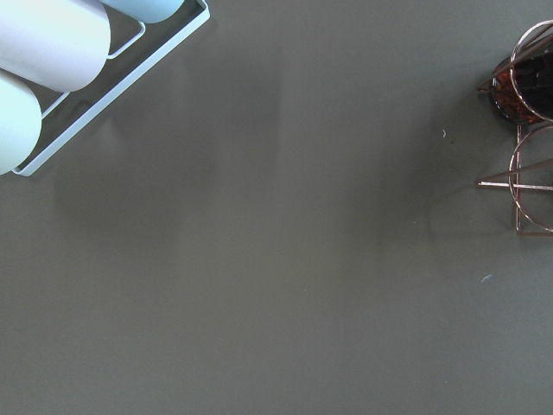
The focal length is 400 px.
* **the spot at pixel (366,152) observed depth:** 14.8 inches
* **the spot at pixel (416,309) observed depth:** 14.5 inches
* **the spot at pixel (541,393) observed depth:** 14.4 inches
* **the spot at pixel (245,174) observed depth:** 14.7 inches
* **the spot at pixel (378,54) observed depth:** 15.1 inches
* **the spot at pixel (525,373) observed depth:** 14.4 inches
